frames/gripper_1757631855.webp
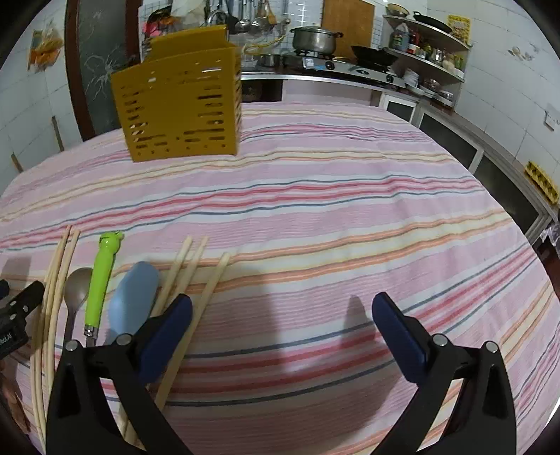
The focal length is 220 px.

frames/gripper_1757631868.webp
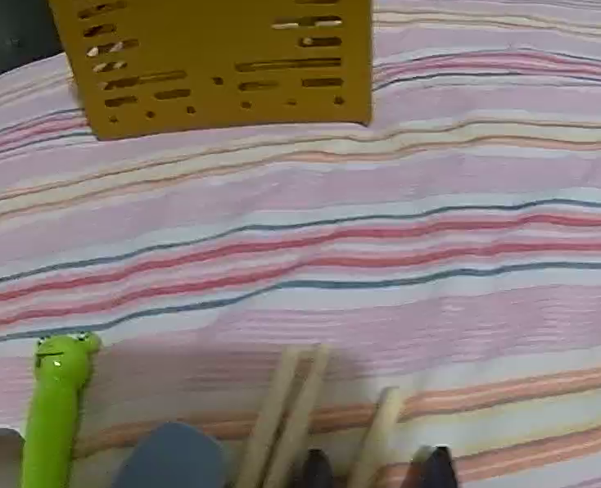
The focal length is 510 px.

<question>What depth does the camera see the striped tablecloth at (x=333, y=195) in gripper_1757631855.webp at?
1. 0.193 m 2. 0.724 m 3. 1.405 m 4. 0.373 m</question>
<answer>1</answer>
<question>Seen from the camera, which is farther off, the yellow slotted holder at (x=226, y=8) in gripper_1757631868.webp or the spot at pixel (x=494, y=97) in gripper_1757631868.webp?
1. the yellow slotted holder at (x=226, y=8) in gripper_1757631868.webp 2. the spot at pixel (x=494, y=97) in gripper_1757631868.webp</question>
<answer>2</answer>
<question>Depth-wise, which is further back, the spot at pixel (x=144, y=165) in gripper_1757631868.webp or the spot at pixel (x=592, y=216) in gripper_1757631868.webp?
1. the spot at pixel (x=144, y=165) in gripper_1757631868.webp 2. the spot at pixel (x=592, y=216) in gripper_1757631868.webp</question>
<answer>1</answer>
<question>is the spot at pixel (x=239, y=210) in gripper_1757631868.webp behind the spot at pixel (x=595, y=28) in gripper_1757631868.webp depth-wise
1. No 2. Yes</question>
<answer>1</answer>
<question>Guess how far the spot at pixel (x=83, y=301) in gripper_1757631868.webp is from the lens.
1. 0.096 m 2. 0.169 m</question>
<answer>2</answer>
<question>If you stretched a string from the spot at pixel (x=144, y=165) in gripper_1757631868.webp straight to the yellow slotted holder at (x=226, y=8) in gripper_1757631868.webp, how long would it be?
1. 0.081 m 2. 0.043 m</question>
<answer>1</answer>
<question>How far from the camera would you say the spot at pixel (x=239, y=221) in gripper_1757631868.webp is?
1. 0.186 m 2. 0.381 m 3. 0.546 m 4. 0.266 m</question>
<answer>1</answer>
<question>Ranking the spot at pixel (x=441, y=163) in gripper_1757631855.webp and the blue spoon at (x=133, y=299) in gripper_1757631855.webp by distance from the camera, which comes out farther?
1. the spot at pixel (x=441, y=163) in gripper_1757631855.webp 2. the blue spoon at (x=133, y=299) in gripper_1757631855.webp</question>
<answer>1</answer>
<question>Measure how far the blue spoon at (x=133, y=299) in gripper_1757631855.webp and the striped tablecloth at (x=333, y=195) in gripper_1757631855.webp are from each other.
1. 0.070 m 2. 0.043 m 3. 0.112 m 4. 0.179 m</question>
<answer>4</answer>
